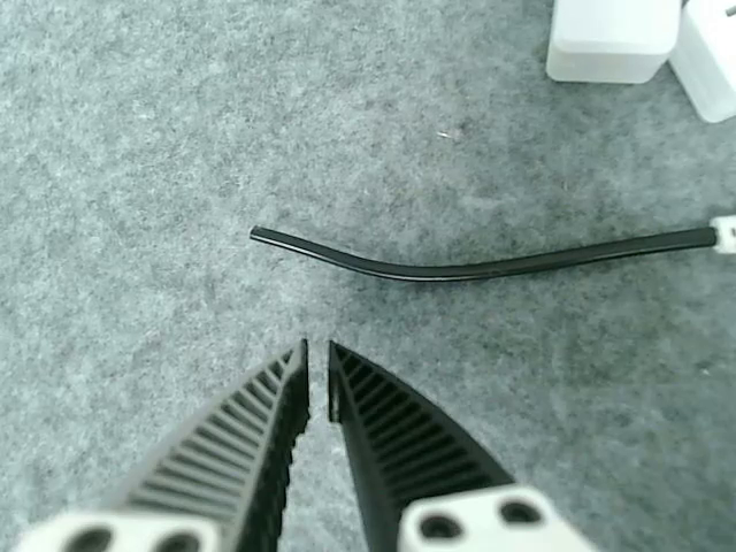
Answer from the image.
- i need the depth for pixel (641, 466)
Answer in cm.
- 13.9 centimetres.
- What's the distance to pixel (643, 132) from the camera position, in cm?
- 14.9 centimetres.
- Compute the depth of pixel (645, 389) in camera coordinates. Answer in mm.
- 141 millimetres.
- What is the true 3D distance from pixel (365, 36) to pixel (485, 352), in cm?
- 10.8 centimetres.
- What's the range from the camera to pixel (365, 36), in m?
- 0.171 metres.
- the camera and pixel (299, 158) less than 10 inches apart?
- Yes.
